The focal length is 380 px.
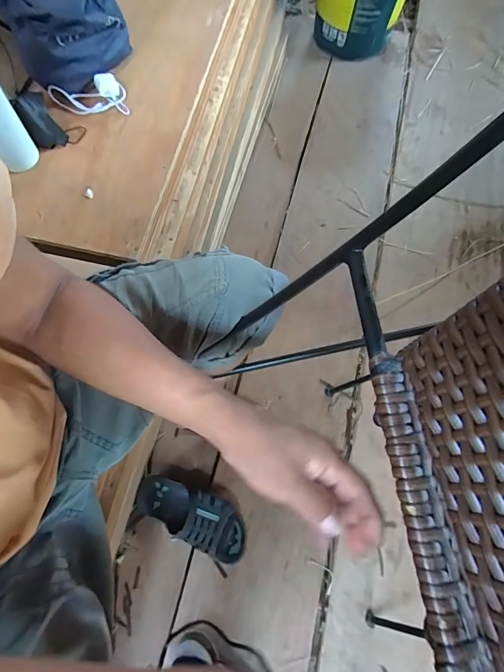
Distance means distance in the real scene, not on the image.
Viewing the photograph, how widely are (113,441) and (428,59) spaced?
1.60 metres

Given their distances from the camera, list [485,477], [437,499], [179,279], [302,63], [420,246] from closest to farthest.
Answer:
[485,477] → [437,499] → [179,279] → [420,246] → [302,63]

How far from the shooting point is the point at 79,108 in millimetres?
721

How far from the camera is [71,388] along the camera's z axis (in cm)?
41.7

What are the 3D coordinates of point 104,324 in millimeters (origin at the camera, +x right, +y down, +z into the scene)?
(-133, -10, 334)

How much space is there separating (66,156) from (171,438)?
1.994ft

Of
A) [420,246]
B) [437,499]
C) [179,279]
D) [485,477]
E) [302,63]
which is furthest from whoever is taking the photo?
[302,63]

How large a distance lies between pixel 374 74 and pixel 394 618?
153.8 cm

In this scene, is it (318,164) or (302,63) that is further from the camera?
(302,63)

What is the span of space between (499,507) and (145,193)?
667 millimetres

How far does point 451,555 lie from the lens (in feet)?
0.75

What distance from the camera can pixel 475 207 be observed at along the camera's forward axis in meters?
1.09

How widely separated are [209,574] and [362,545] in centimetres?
58.6

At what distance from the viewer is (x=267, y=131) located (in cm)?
118.9

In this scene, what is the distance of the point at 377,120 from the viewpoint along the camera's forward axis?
120.6cm

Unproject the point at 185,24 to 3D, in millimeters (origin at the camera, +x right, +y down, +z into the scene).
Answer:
(-156, -717, 877)

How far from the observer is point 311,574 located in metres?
0.73

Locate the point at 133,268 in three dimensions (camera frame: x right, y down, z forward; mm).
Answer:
(-139, -78, 434)

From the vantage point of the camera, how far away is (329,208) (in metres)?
1.07

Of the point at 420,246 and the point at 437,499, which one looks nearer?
the point at 437,499

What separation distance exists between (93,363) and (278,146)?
40.18 inches

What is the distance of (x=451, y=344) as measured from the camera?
23.2 centimetres
